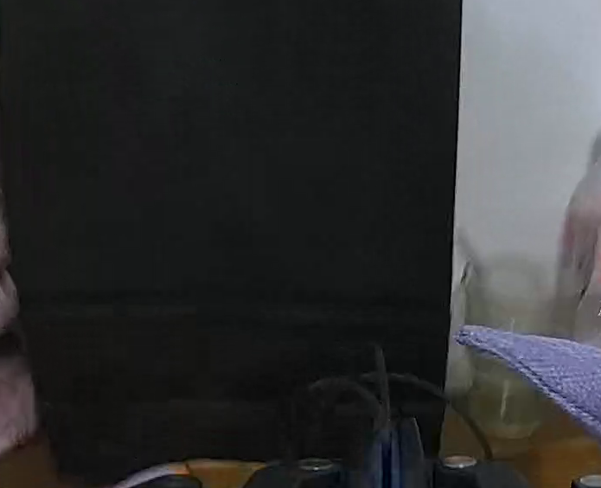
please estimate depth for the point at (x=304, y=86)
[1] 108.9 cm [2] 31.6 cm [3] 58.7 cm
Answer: 2
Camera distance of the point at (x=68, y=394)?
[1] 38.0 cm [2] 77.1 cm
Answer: 1
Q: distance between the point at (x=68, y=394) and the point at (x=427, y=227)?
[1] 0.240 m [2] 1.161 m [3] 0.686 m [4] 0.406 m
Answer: 1
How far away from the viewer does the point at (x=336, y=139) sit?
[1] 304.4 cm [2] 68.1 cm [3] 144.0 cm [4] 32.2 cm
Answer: 4
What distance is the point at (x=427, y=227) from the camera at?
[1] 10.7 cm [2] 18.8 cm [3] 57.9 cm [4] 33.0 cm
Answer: 4
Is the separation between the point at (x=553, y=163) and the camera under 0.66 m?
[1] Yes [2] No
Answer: 1
